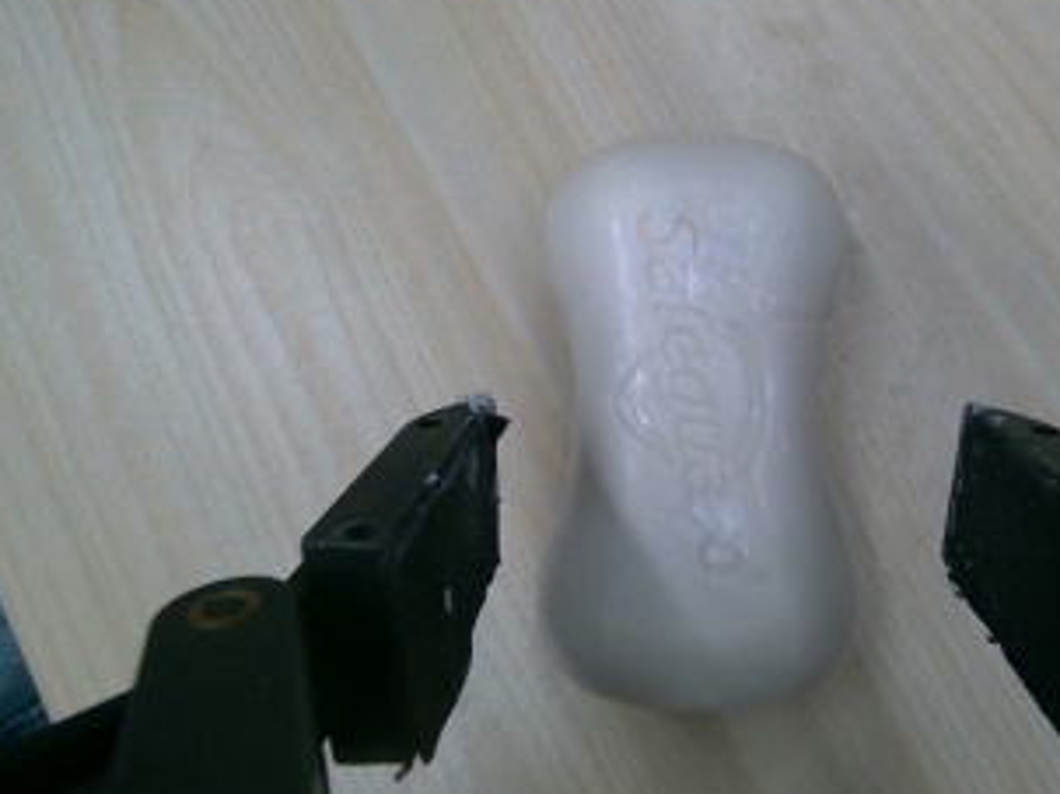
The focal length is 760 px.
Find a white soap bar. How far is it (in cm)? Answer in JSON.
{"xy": [697, 239], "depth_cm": 11.8}
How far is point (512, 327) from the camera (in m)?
0.15
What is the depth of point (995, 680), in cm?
14.1
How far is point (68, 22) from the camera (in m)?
0.15
